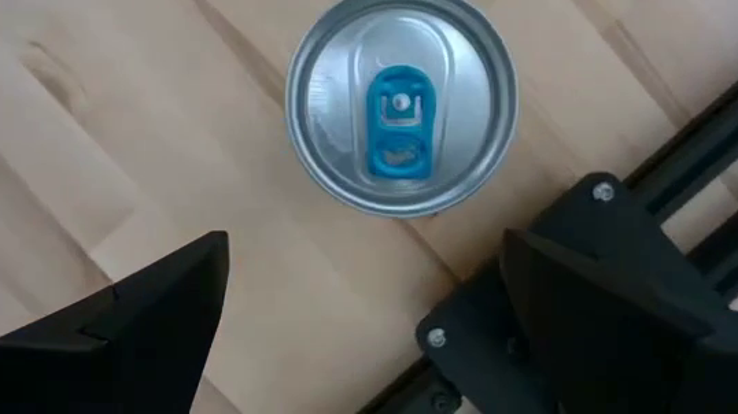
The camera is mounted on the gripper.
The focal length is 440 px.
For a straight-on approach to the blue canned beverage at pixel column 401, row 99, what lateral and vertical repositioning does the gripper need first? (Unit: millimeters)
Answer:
6 mm to the right, 36 mm up
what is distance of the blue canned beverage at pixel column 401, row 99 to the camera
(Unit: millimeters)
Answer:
~99 mm
